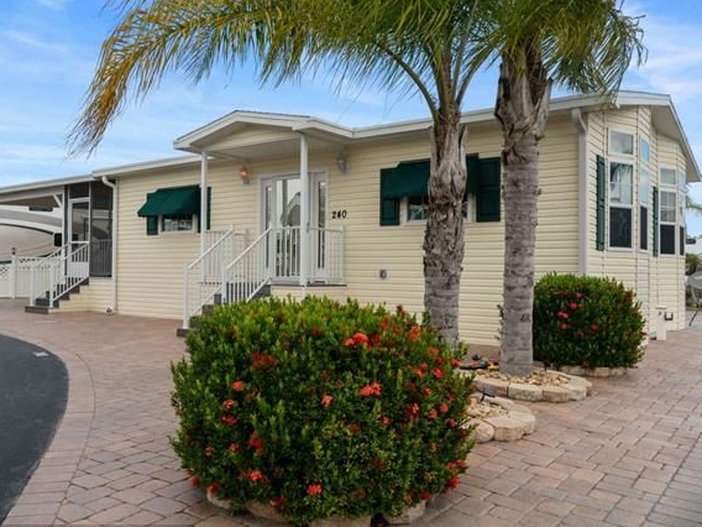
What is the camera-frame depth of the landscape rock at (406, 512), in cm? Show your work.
Edges: (385, 521), (426, 504)
True size across the view ≈ 21.8 cm
Apparent size = √((426 − 385)² + (521 − 504)²) = 44 px
Focal length ≈ 620 px
Distance = focal length × true size / apparent size = 620 × 21.8 / 44 = 307.2 cm
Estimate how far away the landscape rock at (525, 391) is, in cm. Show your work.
Edges: (507, 390), (542, 394)
True size across the view ≈ 32.7 cm
Apparent size = √((542 − 507)² + (394 − 390)²) = 35 px
Distance = focal length × true size / apparent size = 620 × 32.7 / 35 = 579.3 cm
